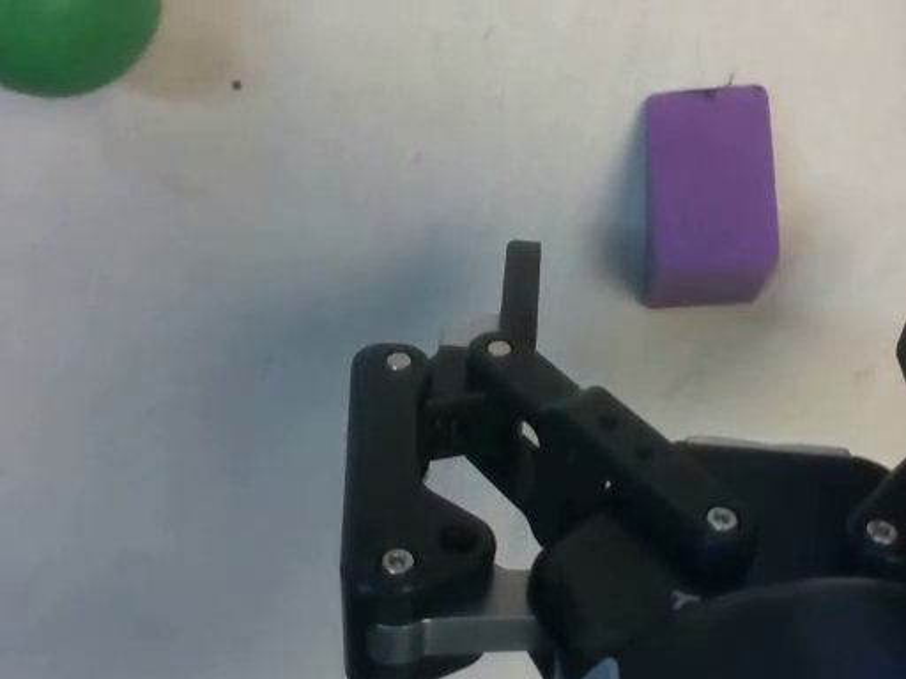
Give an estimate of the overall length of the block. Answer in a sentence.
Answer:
Along its longest axis, the block measures 5.2 cm.
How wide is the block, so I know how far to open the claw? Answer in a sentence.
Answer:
The real-world width of the block is close to 2.9 cm.
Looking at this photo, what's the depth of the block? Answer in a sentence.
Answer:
The block appears at a camera distance of 24.8 cm.
